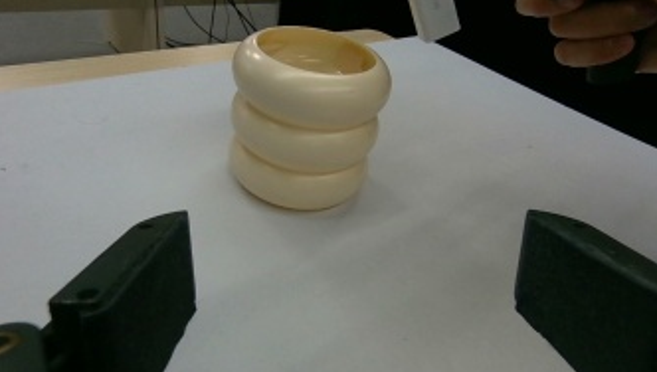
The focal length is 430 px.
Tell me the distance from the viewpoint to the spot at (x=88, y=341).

62 millimetres

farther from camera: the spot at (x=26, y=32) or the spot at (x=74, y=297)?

The spot at (x=26, y=32)

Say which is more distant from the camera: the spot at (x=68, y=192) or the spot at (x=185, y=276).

The spot at (x=68, y=192)

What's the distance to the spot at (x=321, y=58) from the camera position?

319 millimetres

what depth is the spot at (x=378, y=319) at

245 millimetres

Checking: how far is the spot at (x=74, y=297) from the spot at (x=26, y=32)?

1848 millimetres

